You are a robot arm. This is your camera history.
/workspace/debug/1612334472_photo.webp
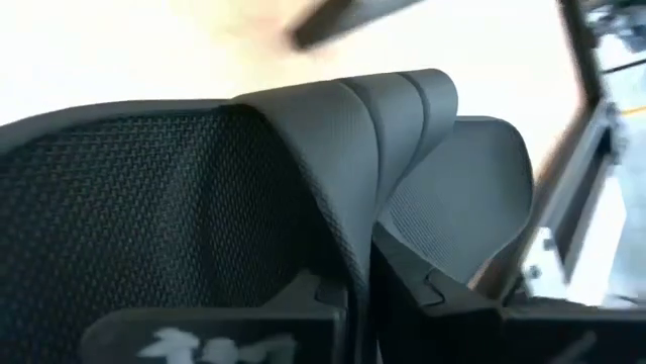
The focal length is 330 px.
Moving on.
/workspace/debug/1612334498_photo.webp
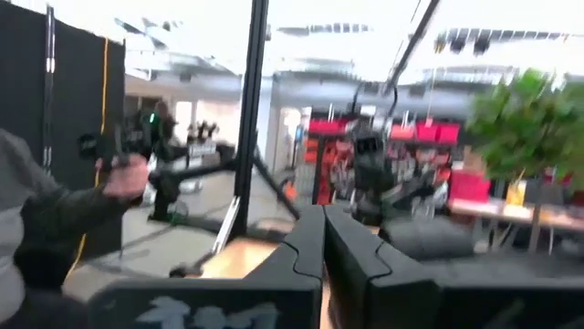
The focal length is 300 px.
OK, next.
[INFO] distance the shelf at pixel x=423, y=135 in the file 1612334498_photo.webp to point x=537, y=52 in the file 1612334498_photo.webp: 232 cm.
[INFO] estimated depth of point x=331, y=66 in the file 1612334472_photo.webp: 16 cm.
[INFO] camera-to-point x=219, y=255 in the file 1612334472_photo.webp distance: 10 cm.
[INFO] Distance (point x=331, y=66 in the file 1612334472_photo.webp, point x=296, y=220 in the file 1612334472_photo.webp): 9 cm.
